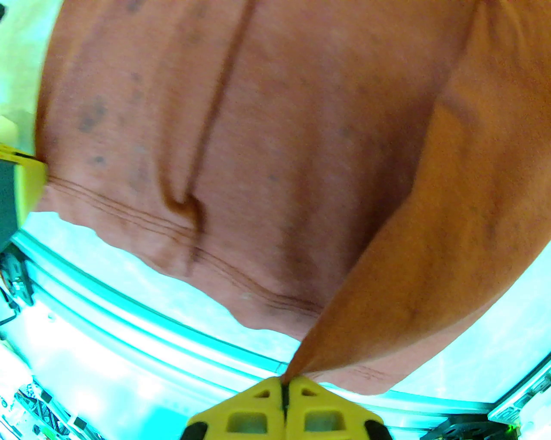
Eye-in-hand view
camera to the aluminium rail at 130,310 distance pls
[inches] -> 6.7 in
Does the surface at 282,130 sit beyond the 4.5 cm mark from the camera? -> yes
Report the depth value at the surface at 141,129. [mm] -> 110 mm
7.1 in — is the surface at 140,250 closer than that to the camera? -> yes
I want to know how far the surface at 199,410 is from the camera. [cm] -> 21.1 cm
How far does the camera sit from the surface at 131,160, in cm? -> 11.6 cm
